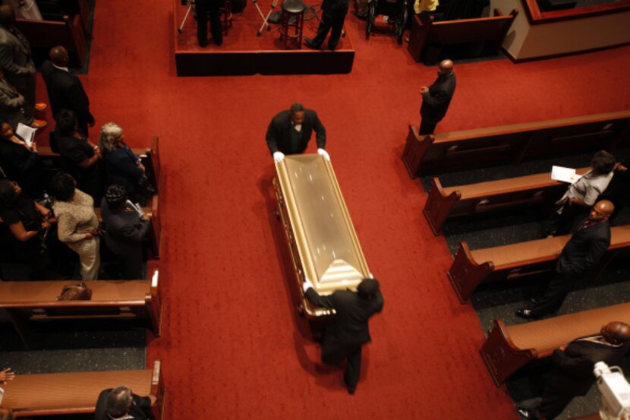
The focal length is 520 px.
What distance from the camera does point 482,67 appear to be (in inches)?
266

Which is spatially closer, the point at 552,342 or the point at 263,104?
the point at 552,342

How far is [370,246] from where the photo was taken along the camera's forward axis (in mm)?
4855

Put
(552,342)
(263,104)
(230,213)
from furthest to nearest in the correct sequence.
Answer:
(263,104) > (230,213) > (552,342)

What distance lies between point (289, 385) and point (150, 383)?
1035mm

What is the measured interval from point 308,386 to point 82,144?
257cm

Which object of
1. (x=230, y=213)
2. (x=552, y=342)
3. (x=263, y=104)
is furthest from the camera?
(x=263, y=104)

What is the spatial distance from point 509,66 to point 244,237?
14.4ft

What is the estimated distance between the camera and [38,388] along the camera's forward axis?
3.47 m

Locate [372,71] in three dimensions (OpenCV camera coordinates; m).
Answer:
(0.72, -1.73, 6.49)

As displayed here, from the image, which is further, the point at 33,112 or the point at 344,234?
the point at 33,112

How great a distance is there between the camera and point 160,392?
12.0 feet

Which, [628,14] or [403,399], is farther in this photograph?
[628,14]

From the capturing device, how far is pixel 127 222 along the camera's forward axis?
145 inches

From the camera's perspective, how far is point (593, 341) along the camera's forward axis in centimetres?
345

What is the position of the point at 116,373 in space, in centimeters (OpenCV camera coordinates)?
(-137, 113, 359)

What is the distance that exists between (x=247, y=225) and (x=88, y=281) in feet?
4.76

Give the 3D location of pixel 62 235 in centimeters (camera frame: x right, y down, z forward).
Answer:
(-176, 17, 361)

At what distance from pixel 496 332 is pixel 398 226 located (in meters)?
1.41

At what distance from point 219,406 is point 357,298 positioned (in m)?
1.35

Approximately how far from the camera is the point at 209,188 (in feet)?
16.6

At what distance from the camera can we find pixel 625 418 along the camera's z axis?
10.1 feet

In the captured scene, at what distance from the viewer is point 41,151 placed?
4387mm
